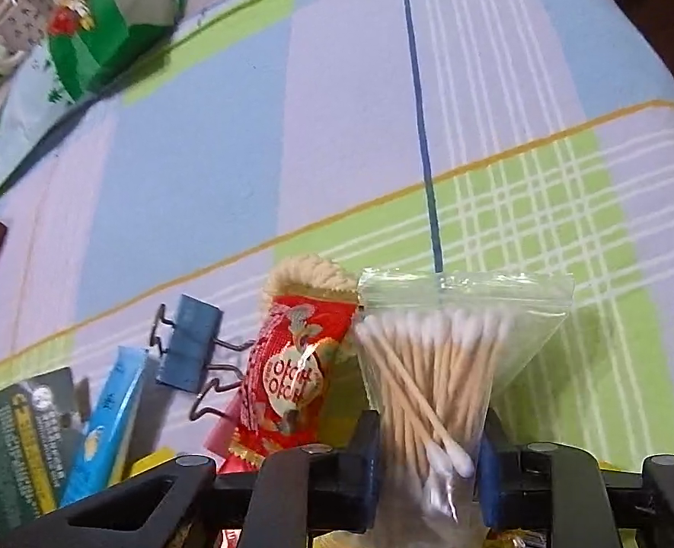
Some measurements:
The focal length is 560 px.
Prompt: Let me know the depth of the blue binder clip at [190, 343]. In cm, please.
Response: Approximately 24.9cm.

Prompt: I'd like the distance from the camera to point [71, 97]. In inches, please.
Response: Around 16.0in.

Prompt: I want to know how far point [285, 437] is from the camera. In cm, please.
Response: I'd say 19.1cm.

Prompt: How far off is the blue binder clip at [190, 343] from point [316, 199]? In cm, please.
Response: Close to 8.8cm.

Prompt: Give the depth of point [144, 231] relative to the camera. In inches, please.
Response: Close to 12.5in.

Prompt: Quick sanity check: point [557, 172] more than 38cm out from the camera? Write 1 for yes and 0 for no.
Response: 0

